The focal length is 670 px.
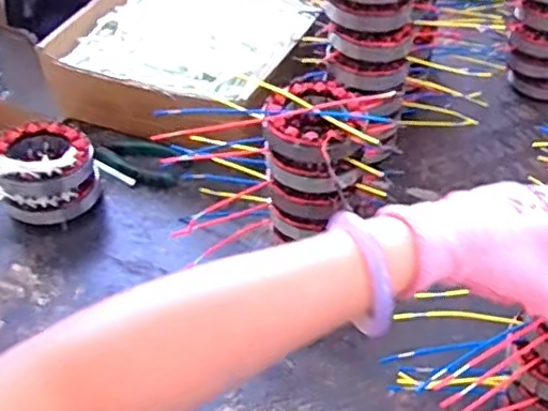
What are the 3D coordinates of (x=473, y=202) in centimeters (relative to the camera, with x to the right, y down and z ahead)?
(11.9, -0.2, 38.9)

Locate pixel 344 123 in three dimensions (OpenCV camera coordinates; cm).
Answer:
(5.8, -6.7, 55.0)

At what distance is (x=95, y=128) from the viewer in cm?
82.1

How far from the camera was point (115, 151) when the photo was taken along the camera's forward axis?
0.777 metres

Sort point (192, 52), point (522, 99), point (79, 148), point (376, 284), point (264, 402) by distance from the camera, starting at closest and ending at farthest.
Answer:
point (376, 284) < point (264, 402) < point (79, 148) < point (192, 52) < point (522, 99)

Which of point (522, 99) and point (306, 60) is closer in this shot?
point (306, 60)

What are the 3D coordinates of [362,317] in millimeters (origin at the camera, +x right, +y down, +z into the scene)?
(48, 61, 363)

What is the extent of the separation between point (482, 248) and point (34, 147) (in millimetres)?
501

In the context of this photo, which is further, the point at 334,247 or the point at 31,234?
the point at 31,234

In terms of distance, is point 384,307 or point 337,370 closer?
point 384,307

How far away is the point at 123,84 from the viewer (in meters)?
0.745

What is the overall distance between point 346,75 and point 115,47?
0.273 metres

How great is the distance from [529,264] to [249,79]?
0.472 meters

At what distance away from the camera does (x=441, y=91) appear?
2.543ft

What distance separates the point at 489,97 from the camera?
0.838 m

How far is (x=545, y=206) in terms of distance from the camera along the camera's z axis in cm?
38.2

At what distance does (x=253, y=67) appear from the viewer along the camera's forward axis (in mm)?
785

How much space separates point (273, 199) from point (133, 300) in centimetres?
31.8

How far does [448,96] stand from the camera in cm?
79.2

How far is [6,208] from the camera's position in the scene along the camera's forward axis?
0.713 m

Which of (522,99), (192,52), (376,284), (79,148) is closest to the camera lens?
(376,284)

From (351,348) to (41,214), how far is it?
1.066 feet

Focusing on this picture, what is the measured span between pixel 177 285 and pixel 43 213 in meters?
0.382
